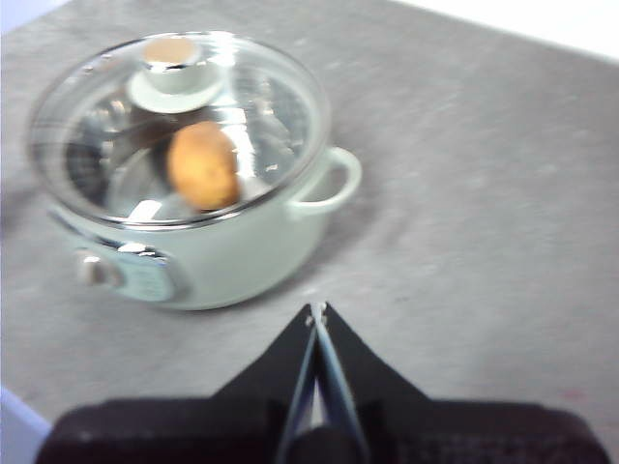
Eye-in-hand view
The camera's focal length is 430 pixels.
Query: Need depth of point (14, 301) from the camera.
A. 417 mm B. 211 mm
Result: A
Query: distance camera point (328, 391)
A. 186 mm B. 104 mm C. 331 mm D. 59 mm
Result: B
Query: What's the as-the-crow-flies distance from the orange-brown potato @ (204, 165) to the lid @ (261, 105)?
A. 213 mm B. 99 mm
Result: B
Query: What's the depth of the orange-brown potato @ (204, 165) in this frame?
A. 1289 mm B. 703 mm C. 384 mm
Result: C
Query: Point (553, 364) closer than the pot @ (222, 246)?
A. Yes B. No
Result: B
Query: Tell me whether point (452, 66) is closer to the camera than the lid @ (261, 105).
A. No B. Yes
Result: A
